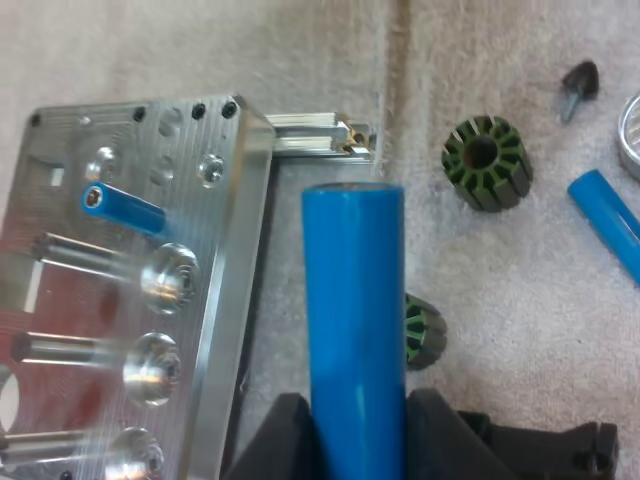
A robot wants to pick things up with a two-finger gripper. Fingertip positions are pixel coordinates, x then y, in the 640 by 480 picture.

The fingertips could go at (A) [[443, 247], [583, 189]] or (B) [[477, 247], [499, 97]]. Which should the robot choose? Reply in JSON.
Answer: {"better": "B", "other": "slips"}

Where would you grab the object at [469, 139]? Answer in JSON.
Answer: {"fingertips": [[438, 199], [545, 141]]}

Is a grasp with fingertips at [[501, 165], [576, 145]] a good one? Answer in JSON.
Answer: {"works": false, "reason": "misses"}

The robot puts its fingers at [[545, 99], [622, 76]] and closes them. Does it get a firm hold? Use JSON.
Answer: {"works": true}

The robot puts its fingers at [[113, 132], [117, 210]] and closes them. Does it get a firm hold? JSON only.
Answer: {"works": false, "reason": "finger_hits_object"}

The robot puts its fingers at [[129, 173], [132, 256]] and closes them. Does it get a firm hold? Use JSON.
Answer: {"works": true}

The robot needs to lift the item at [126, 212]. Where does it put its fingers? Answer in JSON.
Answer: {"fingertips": [[122, 246], [148, 180]]}

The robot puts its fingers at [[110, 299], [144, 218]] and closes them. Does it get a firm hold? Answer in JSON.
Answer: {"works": false, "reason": "misses"}

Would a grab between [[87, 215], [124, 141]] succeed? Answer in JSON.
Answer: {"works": false, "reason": "misses"}

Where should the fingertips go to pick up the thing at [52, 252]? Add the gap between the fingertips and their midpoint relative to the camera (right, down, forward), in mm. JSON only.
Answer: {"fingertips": [[76, 290], [95, 227]], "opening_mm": 38, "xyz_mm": [-143, 4, 356]}

